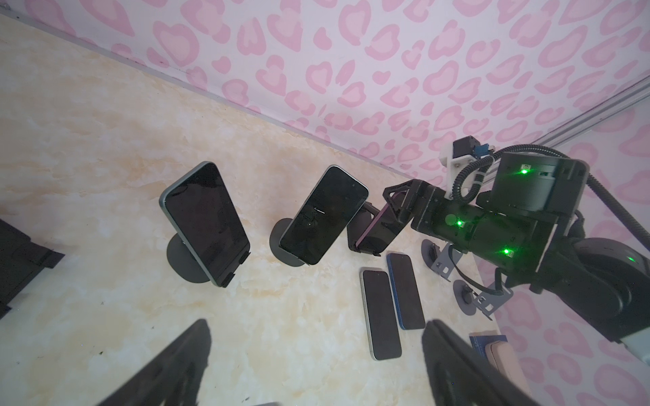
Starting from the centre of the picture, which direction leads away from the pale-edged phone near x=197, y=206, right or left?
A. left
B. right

B.

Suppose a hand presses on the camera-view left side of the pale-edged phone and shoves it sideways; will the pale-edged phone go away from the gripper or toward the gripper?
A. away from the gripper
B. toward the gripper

B.

